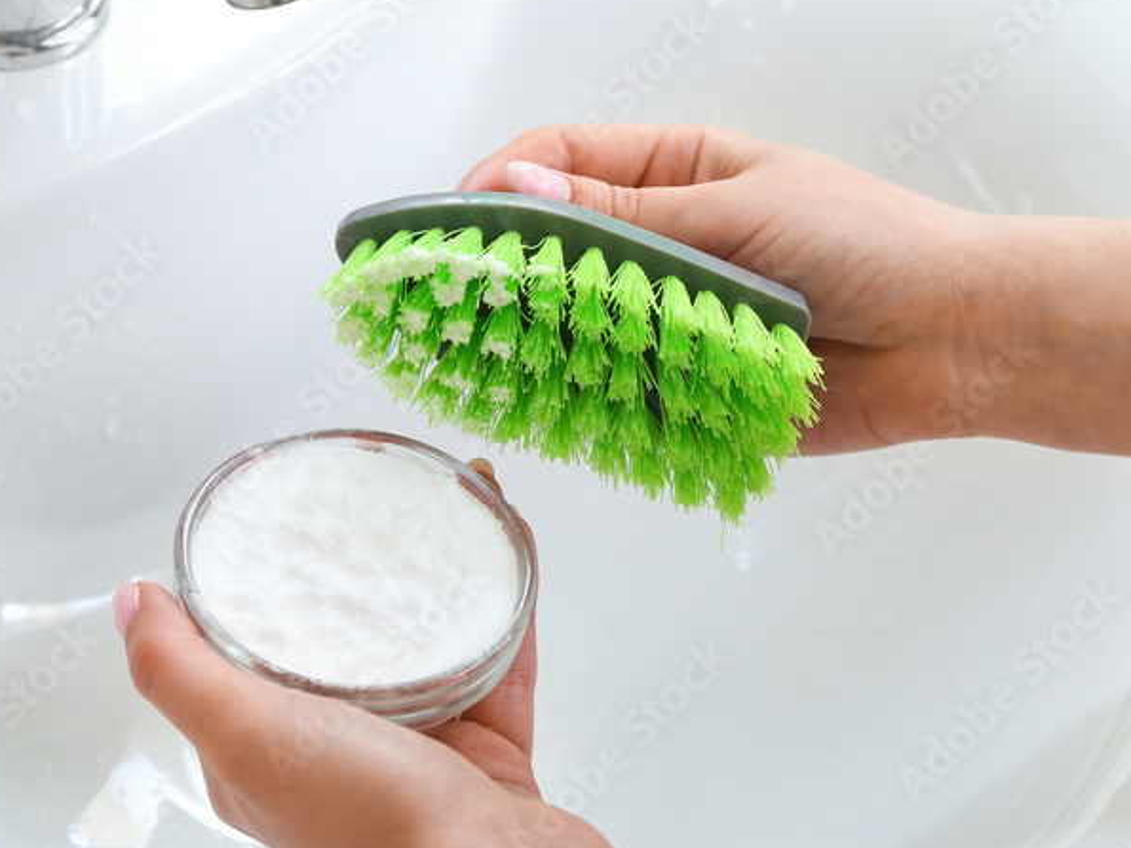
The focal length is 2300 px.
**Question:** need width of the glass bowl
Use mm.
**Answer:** Approximately 90 millimeters

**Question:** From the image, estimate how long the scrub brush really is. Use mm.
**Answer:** Approximately 128 millimeters

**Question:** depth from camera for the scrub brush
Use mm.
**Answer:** Approximately 584 millimeters

